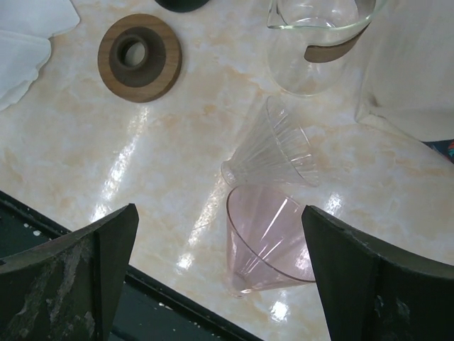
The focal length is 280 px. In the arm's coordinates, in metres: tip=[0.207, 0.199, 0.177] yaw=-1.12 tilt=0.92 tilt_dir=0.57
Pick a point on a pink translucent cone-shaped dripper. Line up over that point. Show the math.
Pink translucent cone-shaped dripper: at (267, 248)
Going straight down, the gripper lands at: (244, 195)
Offset right in the picture ≈ 0.025 m
Offset up in the picture ≈ -0.058 m
Picture right, in the arm's axes = (cos(yaw), sin(yaw)) = (cos(-1.12), sin(-1.12)) = (0.436, -0.900)
Picture up, in the arm's axes = (-sin(yaw), cos(yaw)) = (0.900, 0.436)
Move = offset right × picture right + offset up × picture up = 0.025 × (0.436, -0.900) + (-0.058) × (0.900, 0.436) = (-0.041, -0.048) m
Target = tip + move = (0.207, 0.199) + (-0.041, -0.048) = (0.166, 0.151) m
Length of the move = √((-0.041)² + (-0.048)²) = 0.063 m
Lined up already (within 0.02 m)? 0.063 ≥ 0.02, so no
